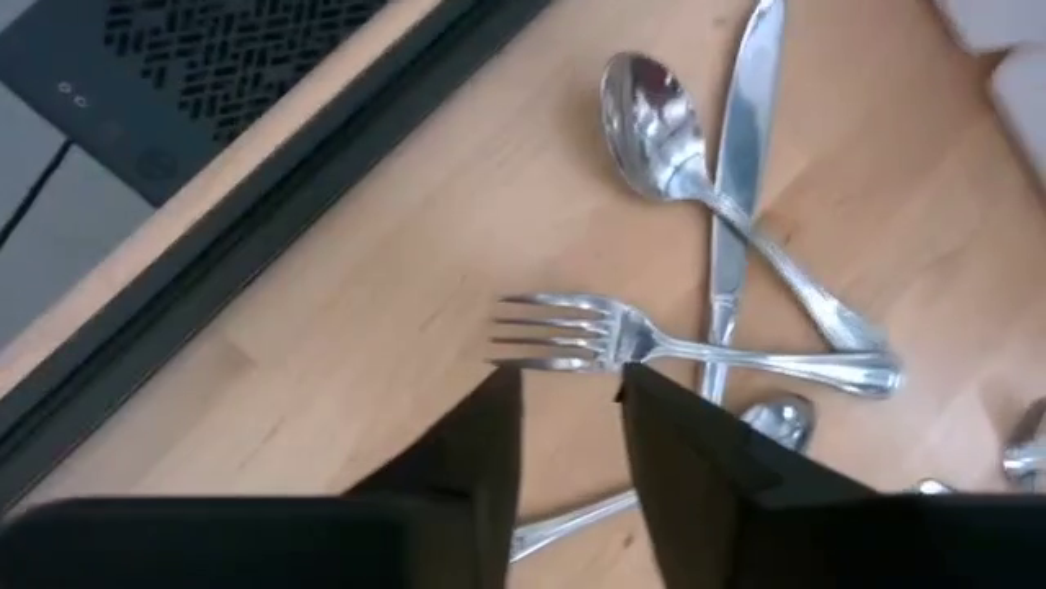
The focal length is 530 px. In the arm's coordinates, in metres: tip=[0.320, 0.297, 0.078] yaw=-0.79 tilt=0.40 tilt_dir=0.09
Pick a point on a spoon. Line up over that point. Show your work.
Spoon: at (654, 115)
Going straight down, the gripper lands at: (499, 344)
Offset right in the image ≈ 0.051 m
Offset up in the image ≈ 0.079 m
Image right, in the arm's axes = (cos(yaw), sin(yaw)) = (cos(-0.79), sin(-0.79)) = (0.704, -0.710)
Image up, in the arm's axes = (-sin(yaw), cos(yaw)) = (0.710, 0.704)
Move = offset right · image right + offset up · image up = 0.051 · (0.704, -0.710) + 0.079 · (0.710, 0.704) = (0.092, 0.019) m
Target = tip + move = (0.320, 0.297) + (0.092, 0.019) = (0.412, 0.316) m
Distance to move = √(0.092² + 0.019²) = 0.094 m
Lined up before the move (within 0.02 m)? 0.094 ≥ 0.02, so no
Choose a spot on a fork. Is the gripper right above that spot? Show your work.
Fork: at (631, 337)
Going straight down, the gripper lands at: (499, 344)
Offset right in the image ≈ 0.050 m
Offset up in the image ≈ 0.001 m
Image right, in the arm's axes = (cos(yaw), sin(yaw)) = (cos(-0.79), sin(-0.79)) = (0.704, -0.710)
Image up, in the arm's axes = (-sin(yaw), cos(yaw)) = (0.710, 0.704)
Move = offset right · image right + offset up · image up = 0.050 · (0.704, -0.710) + 0.001 · (0.710, 0.704) = (0.036, -0.035) m
Target = tip + move = (0.320, 0.297) + (0.036, -0.035) = (0.356, 0.262) m
Distance to move = √(0.036² + (-0.035)²) = 0.050 m
Lined up (within 0.02 m)? 0.050 ≥ 0.02, so no
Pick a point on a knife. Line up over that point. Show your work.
Knife: at (736, 164)
Going straight down, the gripper lands at: (499, 344)
Offset right in the image ≈ 0.091 m
Offset up in the image ≈ 0.066 m
Image right, in the arm's axes = (cos(yaw), sin(yaw)) = (cos(-0.79), sin(-0.79)) = (0.704, -0.710)
Image up, in the arm's axes = (-sin(yaw), cos(yaw)) = (0.710, 0.704)
Move = offset right · image right + offset up · image up = 0.091 · (0.704, -0.710) + 0.066 · (0.710, 0.704) = (0.111, -0.018) m
Target = tip + move = (0.320, 0.297) + (0.111, -0.018) = (0.431, 0.279) m
Distance to move = √(0.111² + (-0.018)²) = 0.112 m
Lined up before the move (within 0.02 m)? 0.112 ≥ 0.02, so no
